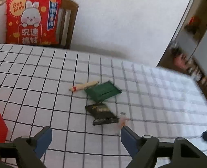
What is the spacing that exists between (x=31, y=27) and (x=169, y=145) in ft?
3.200

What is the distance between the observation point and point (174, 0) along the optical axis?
3.096 ft

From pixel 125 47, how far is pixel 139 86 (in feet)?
2.749

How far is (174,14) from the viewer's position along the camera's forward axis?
3.395ft

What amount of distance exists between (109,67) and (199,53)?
2.368 m

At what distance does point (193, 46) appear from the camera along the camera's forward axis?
90.09 inches

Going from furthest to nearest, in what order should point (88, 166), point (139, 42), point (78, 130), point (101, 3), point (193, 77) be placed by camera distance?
point (193, 77)
point (139, 42)
point (101, 3)
point (78, 130)
point (88, 166)

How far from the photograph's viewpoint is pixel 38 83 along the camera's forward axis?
1.219 feet

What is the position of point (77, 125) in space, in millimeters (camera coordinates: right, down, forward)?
(-57, 90, 321)

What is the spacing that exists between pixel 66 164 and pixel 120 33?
3.486 ft

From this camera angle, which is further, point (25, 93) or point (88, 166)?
point (25, 93)

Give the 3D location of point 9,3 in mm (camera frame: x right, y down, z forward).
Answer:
(-567, -518, 721)

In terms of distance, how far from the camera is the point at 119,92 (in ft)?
1.343

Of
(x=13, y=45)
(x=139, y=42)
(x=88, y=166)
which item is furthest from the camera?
(x=139, y=42)

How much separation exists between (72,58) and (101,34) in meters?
0.729

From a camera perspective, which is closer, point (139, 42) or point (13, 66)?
point (13, 66)

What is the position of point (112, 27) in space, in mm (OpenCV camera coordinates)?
(76, -424, 1101)

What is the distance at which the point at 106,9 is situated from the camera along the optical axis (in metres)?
0.993

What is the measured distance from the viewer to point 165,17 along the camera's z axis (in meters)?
1.055

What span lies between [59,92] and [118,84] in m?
0.173

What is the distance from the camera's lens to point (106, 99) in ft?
1.294

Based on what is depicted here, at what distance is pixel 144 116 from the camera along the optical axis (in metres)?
0.387

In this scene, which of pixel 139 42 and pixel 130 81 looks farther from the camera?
pixel 139 42
